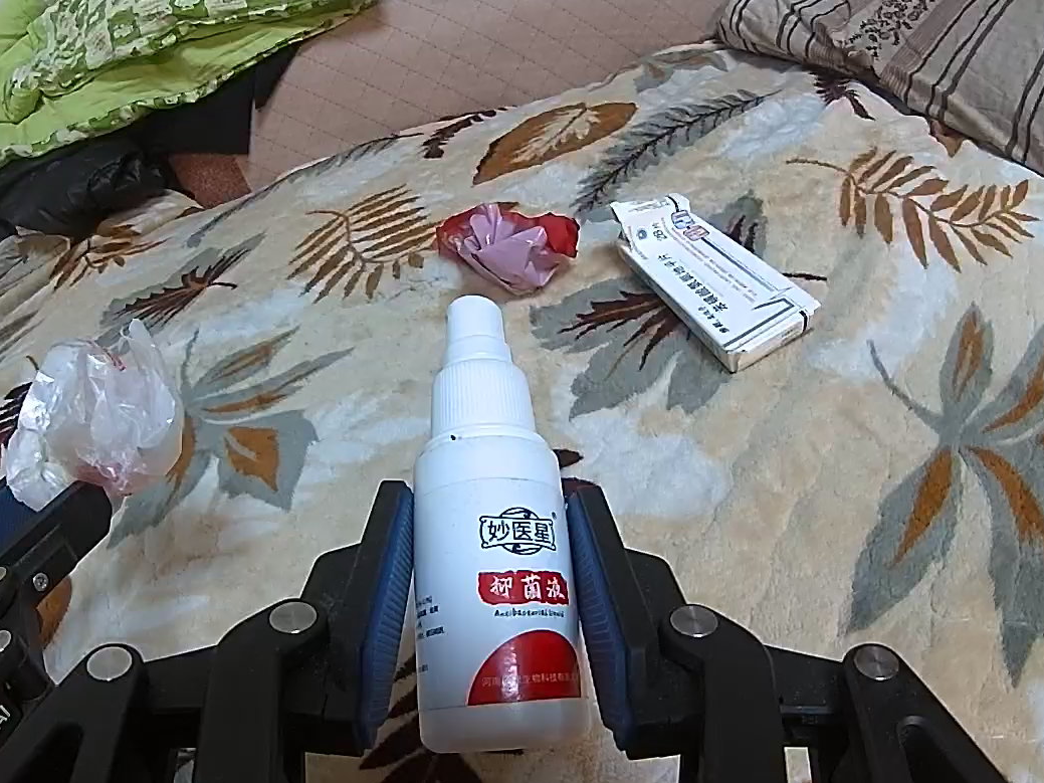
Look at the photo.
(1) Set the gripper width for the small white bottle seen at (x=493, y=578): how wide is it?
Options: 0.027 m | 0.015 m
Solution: 0.027 m
